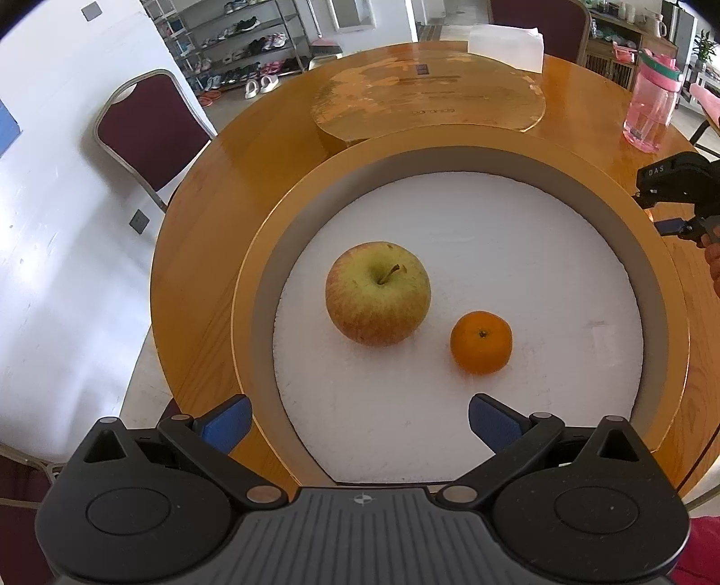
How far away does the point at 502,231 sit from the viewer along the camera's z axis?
0.975 feet

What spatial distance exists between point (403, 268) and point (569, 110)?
47.2cm

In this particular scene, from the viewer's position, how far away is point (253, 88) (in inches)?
88.32

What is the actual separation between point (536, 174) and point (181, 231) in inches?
18.48

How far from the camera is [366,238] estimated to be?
32.4 cm

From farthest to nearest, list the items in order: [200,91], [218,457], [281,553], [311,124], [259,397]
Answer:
[200,91]
[311,124]
[259,397]
[218,457]
[281,553]

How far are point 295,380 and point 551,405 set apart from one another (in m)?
0.21

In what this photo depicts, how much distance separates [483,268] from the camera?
285mm

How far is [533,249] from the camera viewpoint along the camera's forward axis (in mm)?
283

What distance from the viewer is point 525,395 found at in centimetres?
23.4

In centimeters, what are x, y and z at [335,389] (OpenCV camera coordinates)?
(-2.2, 5.5, 26.7)

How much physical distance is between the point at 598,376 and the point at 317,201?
0.30 meters

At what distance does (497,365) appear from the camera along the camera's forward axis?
0.23 meters

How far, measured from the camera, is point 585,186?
0.26 metres

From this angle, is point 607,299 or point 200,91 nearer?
point 607,299

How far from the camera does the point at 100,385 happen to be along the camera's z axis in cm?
110.9

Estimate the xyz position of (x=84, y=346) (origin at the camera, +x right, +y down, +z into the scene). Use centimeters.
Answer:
(-112.4, 10.6, 102.5)

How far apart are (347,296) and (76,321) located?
1.34 m

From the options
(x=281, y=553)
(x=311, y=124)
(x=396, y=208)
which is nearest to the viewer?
(x=281, y=553)

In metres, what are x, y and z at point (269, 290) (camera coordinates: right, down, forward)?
(-0.086, -0.027, 0.301)

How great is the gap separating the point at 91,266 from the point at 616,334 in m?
1.52

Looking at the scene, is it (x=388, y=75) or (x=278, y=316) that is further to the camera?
(x=388, y=75)
